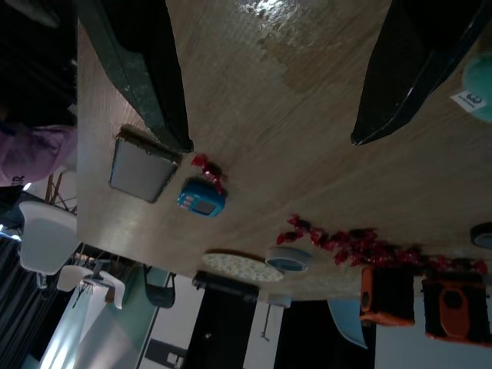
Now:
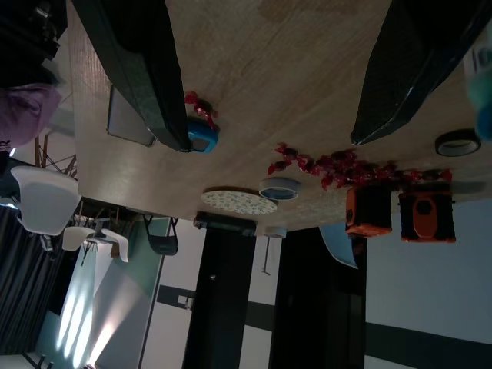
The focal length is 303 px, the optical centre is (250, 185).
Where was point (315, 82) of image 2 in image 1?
[338, 157]
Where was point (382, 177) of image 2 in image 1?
[405, 260]
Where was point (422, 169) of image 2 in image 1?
[451, 256]
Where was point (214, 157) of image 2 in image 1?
[220, 220]
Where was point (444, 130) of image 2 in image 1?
[482, 219]
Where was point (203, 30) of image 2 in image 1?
[219, 93]
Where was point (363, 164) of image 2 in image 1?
[383, 245]
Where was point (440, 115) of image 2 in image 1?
[479, 204]
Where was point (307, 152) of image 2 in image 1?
[322, 226]
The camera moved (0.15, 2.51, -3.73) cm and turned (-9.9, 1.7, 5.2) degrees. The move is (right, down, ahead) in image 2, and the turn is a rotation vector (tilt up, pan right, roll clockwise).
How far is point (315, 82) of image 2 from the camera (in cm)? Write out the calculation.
In image 1: (338, 157)
Lens distortion: small
Without the rotation = (338, 157) rotated by (9.9, -1.7, -5.2) degrees = (326, 96)
Shift in y = 96 - 82 = 14 px
Pixels from centre = 96 - 185 = -89 px
Depth = (focal length * move down - pixels from centre * move ahead) / shift = (303 * 2.51 - (-89) * (-3.73)) / 14 = (760.53 - 331.97) / 14 = 428.56 / 14 = 30.6 cm
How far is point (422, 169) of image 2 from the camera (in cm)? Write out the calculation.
In image 1: (451, 256)
Lens distortion: small
Without the rotation = (451, 256) rotated by (9.9, -1.7, -5.2) degrees = (438, 184)
Shift in x = 438 - 422 = 16 px
Pixels from centre = 438 - 250 = 188 px
Depth = (focal length * move right - pixels from centre * move ahead) / shift = (303 * 0.15 - 188 * (-3.73)) / 16 = (45.45 - (-701.24)) / 16 = 746.69 / 16 = 46.7 cm
